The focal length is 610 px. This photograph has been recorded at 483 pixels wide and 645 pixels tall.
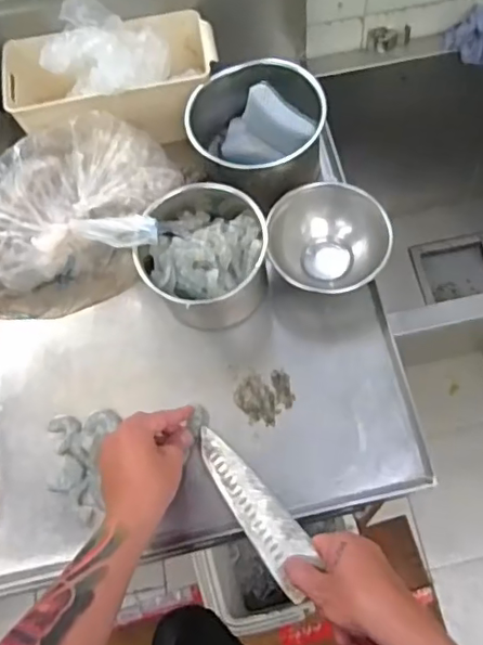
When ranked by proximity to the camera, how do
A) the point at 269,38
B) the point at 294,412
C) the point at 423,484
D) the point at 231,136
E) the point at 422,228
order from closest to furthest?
the point at 423,484
the point at 294,412
the point at 231,136
the point at 269,38
the point at 422,228

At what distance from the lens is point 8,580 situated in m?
0.71

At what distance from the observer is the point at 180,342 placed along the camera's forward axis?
0.80m

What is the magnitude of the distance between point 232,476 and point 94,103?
50.2 centimetres

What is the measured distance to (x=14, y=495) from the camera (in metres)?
0.74

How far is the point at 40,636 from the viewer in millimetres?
485

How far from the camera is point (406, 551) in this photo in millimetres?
1430

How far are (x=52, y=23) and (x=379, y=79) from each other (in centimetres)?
51.7

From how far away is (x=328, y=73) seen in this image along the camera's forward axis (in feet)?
3.25

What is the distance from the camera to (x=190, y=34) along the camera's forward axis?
86.3 cm

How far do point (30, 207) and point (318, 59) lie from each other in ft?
1.71

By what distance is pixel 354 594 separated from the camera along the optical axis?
54.7 cm

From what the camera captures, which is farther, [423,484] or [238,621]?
[238,621]

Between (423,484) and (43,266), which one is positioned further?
(43,266)

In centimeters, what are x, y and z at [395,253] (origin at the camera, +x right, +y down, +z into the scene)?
(36.2, -16.3, 139.2)

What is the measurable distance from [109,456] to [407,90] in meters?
0.78

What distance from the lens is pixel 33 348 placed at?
0.81m

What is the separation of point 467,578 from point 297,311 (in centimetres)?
96.5

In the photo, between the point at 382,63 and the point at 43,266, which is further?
the point at 382,63

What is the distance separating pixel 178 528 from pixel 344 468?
203 mm

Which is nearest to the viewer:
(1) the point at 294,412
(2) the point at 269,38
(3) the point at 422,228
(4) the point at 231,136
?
(1) the point at 294,412

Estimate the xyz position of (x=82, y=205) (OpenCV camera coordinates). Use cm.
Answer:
(-19.1, -14.3, 75.9)

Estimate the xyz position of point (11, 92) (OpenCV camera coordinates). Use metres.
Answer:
(-0.309, -0.312, 0.848)
